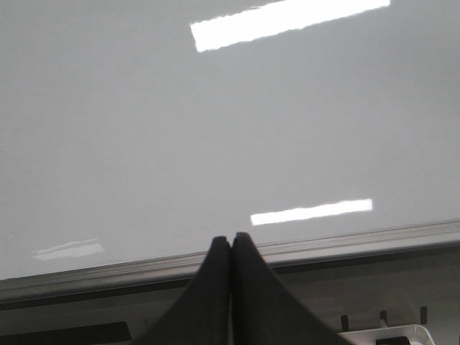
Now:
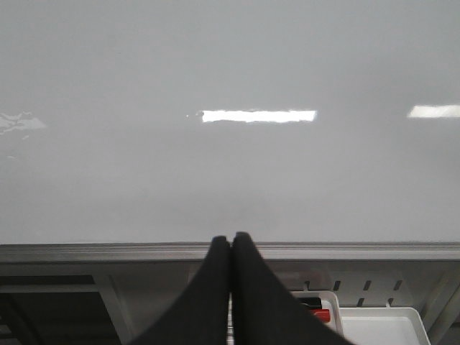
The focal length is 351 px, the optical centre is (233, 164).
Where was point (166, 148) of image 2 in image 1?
[191, 149]
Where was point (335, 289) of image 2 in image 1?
[423, 321]
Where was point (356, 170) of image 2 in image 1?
[402, 139]
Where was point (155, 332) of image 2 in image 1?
on the gripper
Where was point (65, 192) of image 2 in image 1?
[93, 210]
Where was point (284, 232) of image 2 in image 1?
[334, 223]
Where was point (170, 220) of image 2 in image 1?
[201, 225]
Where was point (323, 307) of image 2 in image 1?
out of view
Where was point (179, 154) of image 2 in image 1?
[204, 153]
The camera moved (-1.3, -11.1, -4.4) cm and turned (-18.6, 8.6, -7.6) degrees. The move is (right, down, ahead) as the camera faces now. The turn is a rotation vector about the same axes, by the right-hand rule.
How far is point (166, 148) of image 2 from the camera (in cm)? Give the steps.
Same point in image 1: (191, 149)
Lens distortion: small
Corrected for the turn = (191, 149) rotated by (18.6, -8.6, 7.6) degrees = (141, 17)
Shift in y = 17 - 148 = -131 px
Pixels from centre = 17 - 164 = -147 px
Depth = (focal length × move down - pixels from centre × move ahead) / shift = (351 × (-11.1) - (-147) × (-4.4)) / (-131) = (-3896.1 - 646.8) / (-131) = -4542.9 / (-131) = 34.7 cm
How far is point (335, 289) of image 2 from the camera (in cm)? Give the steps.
Same point in image 1: (423, 321)
Lens distortion: small
Corrected for the turn = (423, 321) rotated by (18.6, -8.6, 7.6) degrees = (334, 209)
Shift in y = 209 - 289 = -80 px
Pixels from centre = 209 - 164 = 45 px
Depth = (focal length × move down - pixels from centre × move ahead) / shift = (351 × (-11.1) - 45 × (-4.4)) / (-80) = (-3896.1 - (-198)) / (-80) = -3698.1 / (-80) = 46.2 cm
